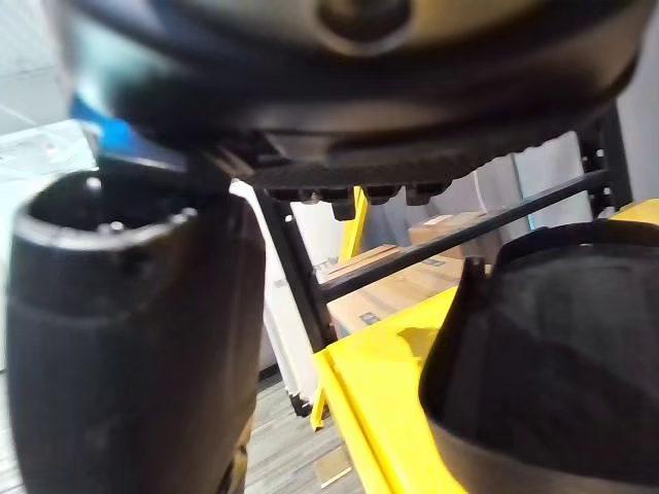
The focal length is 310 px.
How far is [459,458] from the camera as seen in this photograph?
119 mm

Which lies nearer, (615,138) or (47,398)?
(47,398)

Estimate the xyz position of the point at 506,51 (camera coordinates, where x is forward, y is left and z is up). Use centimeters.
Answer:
(4.5, -2.4, 2.9)

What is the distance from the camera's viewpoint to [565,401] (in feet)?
0.536

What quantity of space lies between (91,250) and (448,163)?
65 millimetres

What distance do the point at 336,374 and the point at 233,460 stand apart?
0.224 meters

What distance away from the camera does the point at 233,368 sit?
0.059 metres

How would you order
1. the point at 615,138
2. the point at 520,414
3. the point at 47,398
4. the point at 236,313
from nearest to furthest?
the point at 47,398, the point at 236,313, the point at 520,414, the point at 615,138

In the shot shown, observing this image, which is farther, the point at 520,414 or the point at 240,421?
the point at 520,414

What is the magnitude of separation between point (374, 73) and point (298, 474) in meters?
1.474

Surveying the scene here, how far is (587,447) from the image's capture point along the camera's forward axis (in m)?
0.141

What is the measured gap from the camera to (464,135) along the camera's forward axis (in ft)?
0.187

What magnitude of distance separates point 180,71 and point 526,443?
193 millimetres

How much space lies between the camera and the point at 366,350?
303 mm

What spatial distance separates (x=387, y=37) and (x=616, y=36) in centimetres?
3.5

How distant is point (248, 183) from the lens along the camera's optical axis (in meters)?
0.068

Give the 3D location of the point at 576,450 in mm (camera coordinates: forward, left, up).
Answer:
(141, -109, -90)

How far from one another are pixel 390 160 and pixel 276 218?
0.397 meters

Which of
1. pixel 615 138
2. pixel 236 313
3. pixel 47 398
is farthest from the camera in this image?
pixel 615 138

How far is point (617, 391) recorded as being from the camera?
0.159 metres

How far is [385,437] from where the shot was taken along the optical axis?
192mm

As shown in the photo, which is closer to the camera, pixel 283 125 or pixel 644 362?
pixel 283 125

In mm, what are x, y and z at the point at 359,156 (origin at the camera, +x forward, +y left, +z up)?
(60, -5, 18)
